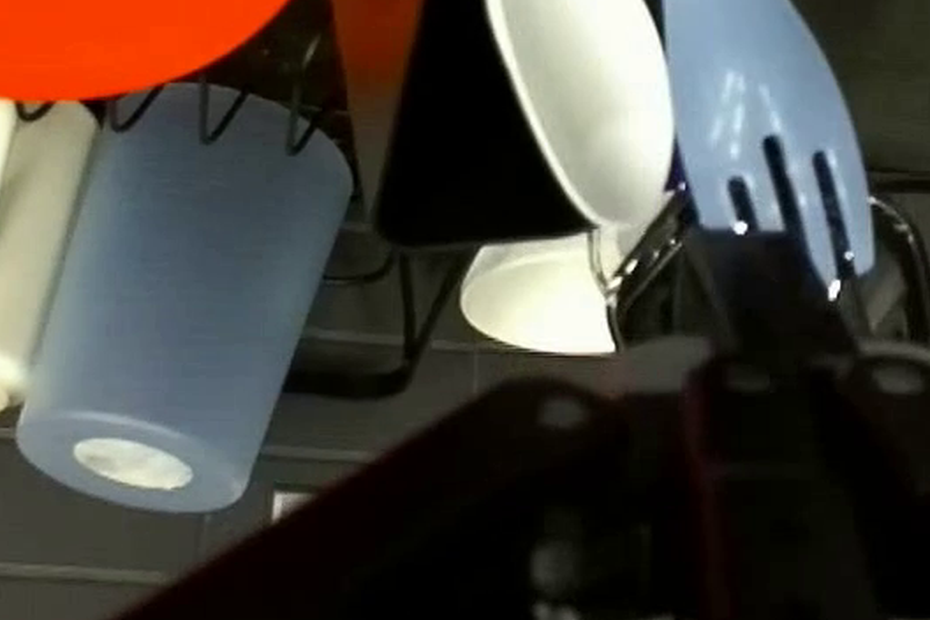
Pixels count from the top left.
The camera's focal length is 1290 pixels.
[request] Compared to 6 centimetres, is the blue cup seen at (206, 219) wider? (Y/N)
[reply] Y
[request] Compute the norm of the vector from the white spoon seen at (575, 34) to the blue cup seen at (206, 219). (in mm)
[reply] ~232 millimetres
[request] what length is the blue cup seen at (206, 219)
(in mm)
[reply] ~132 millimetres
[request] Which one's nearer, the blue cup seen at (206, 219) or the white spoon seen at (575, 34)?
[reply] the white spoon
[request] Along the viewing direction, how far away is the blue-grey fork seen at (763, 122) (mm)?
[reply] ~191 millimetres
